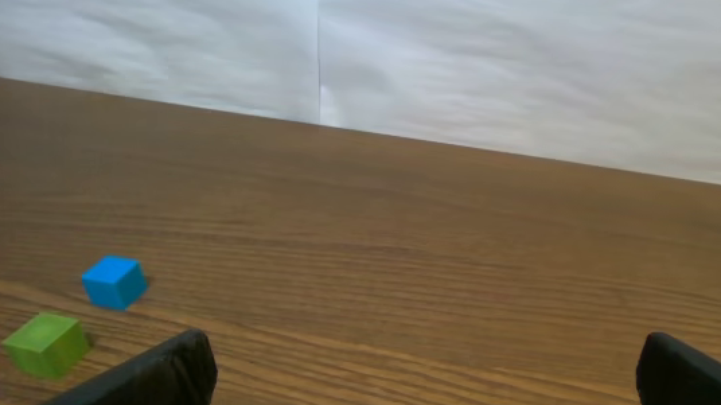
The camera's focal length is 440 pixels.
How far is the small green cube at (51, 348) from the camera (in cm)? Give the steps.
Physical size: about 3.8 cm
Edges: (29, 320), (67, 369)
Size in pixels = sqrt((67 - 29)^2 + (369 - 320)^2) = 62 px
Distance from the camera = focal length * physical size / size in pixels = 440 * 3.8 / 62 = 27.0 cm
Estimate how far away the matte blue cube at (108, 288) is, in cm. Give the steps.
Physical size: about 4.1 cm
Edges: (92, 302), (137, 264)
Size in pixels = sqrt((137 - 92)^2 + (302 - 264)^2) = 59 px
Distance from the camera = focal length * physical size / size in pixels = 440 * 4.1 / 59 = 30.6 cm
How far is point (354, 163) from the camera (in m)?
0.556
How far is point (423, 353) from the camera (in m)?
0.317
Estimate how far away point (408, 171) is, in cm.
55.3
